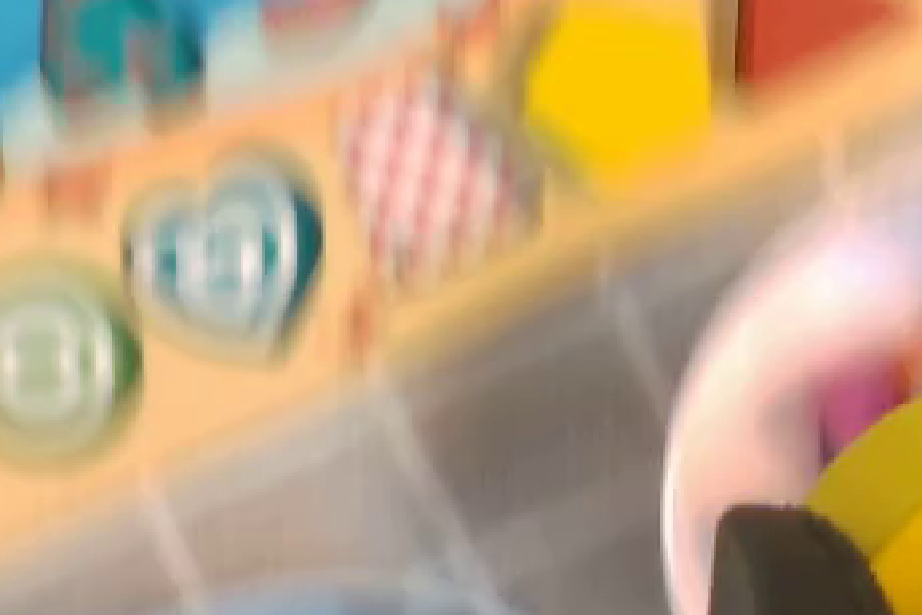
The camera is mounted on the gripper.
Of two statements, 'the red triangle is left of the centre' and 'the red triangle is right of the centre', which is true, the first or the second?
The second.
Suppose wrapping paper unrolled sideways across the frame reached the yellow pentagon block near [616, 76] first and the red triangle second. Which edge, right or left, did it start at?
Left.
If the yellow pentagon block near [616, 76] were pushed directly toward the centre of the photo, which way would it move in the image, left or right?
Left.
